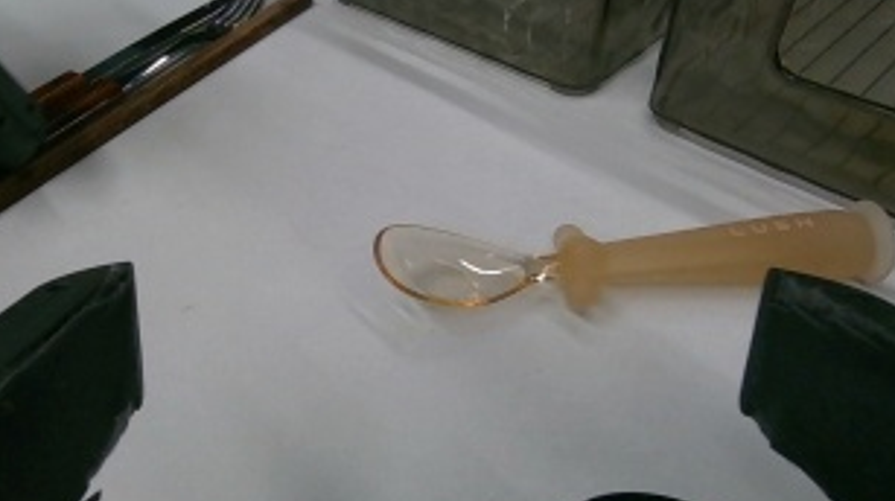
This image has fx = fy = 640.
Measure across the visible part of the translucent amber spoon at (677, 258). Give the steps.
Real size: about 12.8 cm
Edge pixels: (384, 273), (893, 247)
Size in the image = sqrt((893 - 384)^2 + (273 - 247)^2) = 510 px
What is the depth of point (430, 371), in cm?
16.1
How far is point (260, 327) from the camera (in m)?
0.178
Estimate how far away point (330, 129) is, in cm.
23.8
